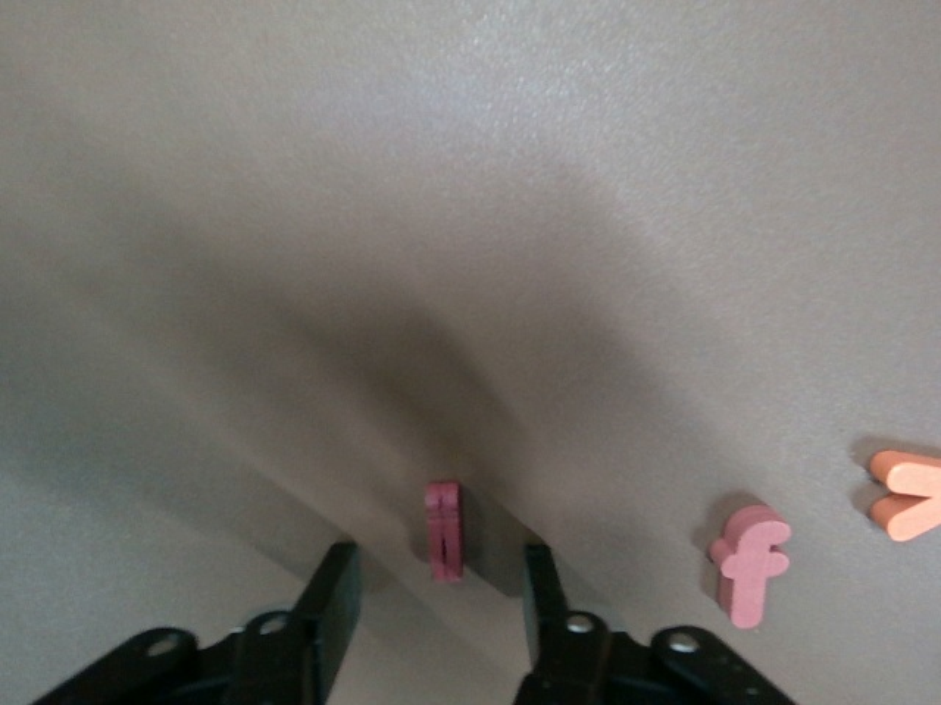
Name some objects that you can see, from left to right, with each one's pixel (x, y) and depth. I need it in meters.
1. dark pink foam piece: [441, 498]; 0.139 m
2. dark pink foam piece: [747, 555]; 0.142 m
3. orange foam letter: [913, 507]; 0.138 m

